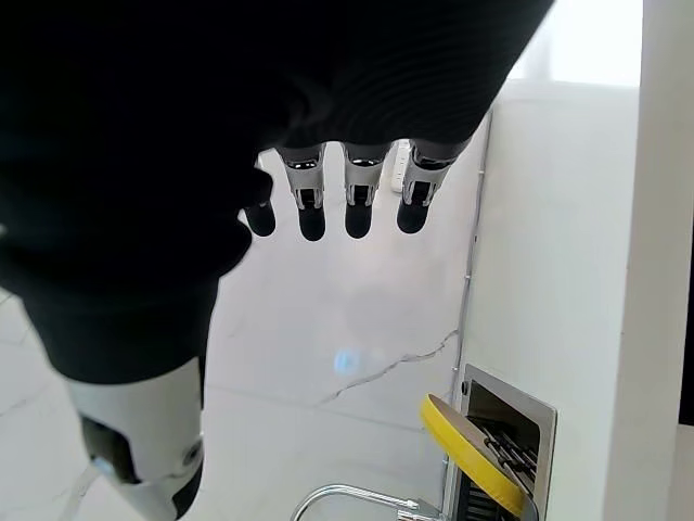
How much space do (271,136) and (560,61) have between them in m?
0.491

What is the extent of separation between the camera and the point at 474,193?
767mm

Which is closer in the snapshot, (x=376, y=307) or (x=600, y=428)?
(x=600, y=428)

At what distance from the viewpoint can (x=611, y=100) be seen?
270 mm

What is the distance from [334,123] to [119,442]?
8.6cm

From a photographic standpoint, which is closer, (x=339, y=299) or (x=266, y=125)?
(x=266, y=125)

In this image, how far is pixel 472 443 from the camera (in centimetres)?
39.1

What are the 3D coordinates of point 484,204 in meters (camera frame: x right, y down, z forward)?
(0.343, -0.161, 0.751)

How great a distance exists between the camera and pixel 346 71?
0.215 feet

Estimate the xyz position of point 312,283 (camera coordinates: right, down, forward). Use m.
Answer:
(-0.038, 0.015, 0.818)

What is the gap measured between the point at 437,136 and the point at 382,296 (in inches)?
27.70

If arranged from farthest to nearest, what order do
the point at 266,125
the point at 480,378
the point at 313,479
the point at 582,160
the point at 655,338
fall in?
the point at 313,479
the point at 480,378
the point at 582,160
the point at 655,338
the point at 266,125

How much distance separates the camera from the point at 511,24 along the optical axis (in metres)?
0.064

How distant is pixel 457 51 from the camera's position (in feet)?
0.209

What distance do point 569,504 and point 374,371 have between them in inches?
20.73

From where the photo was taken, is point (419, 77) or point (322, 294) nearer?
point (419, 77)

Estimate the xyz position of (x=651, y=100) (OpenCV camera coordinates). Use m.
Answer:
(0.231, -0.127, 0.239)

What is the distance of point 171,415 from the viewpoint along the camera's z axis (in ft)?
0.242

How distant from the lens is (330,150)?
2.787ft

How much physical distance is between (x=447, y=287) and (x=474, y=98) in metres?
0.719

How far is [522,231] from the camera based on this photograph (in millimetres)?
458

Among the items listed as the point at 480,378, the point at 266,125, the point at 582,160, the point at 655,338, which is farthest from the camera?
the point at 480,378

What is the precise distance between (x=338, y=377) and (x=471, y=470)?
431 millimetres
